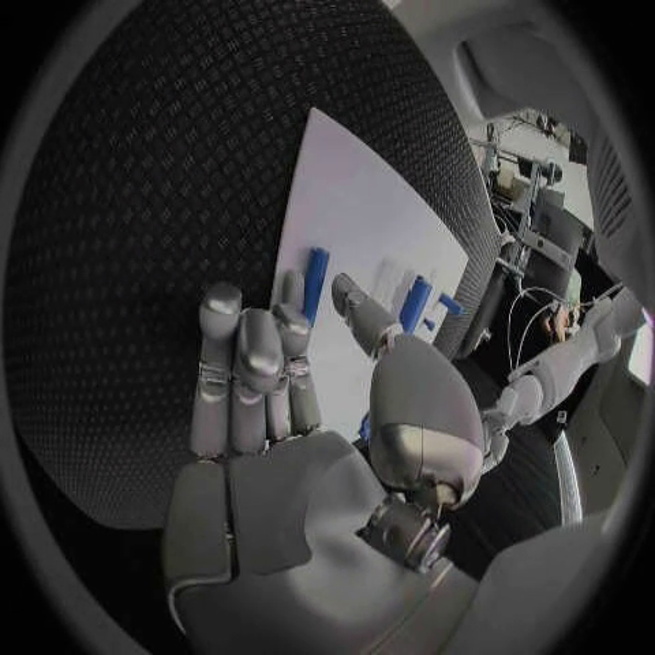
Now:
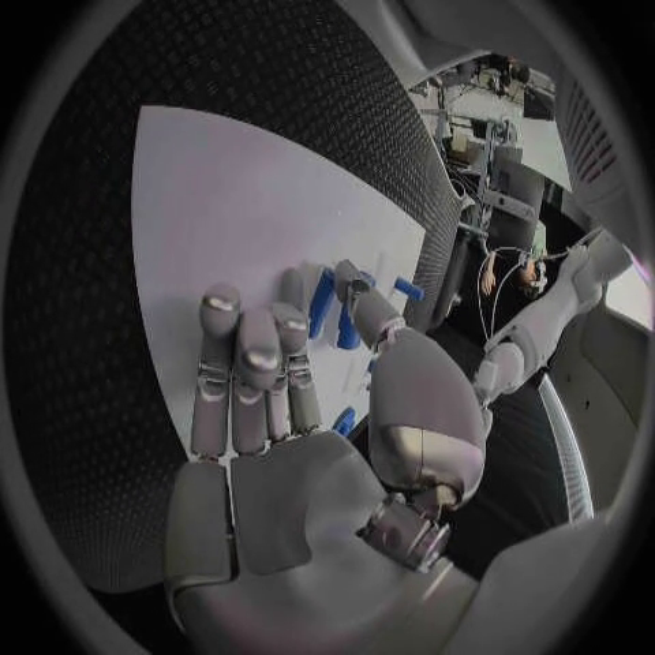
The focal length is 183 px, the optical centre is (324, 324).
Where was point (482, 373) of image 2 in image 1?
[503, 399]
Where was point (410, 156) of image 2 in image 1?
[462, 192]
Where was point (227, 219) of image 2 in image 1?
[346, 210]
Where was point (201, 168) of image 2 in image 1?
[337, 169]
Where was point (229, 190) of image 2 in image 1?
[351, 191]
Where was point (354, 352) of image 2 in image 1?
hidden
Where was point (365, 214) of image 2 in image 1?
[426, 234]
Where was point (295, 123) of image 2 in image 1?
[394, 156]
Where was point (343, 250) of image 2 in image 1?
[408, 257]
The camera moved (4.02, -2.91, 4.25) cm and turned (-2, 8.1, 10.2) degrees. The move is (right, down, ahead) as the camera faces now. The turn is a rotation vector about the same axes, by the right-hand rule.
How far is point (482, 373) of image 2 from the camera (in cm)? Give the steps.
In image 1: (503, 399)
Lens distortion: too large to triangulate
Depth ≈ 30.1 cm
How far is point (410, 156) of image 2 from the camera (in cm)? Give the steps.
In image 1: (462, 192)
Lens distortion: too large to triangulate
Depth ≈ 19.0 cm
